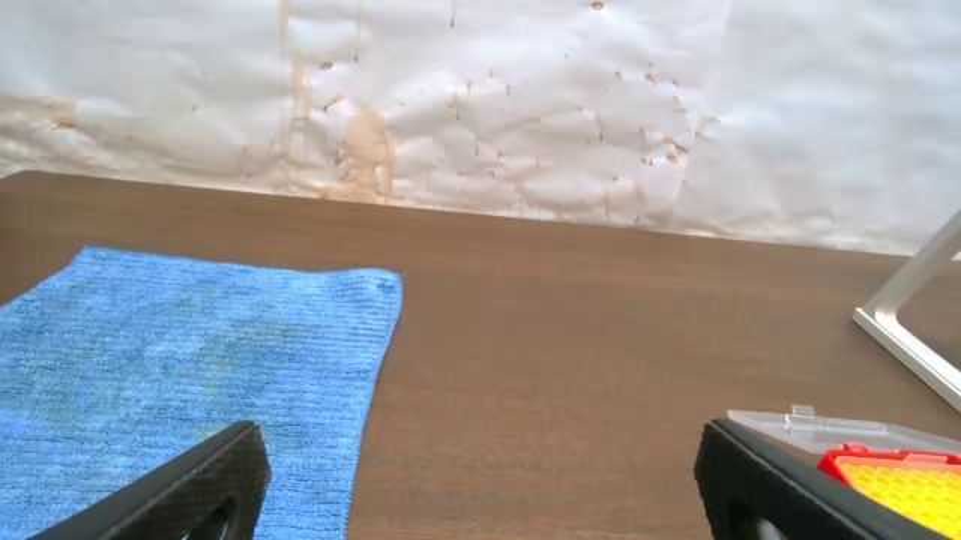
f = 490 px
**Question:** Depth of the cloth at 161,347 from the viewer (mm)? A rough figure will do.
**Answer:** 349 mm

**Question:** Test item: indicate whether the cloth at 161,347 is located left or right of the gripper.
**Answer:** Left

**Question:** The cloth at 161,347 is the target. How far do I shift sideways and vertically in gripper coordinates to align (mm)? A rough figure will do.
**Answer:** 238 mm left and 130 mm down

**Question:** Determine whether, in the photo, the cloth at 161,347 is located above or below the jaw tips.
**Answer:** Above

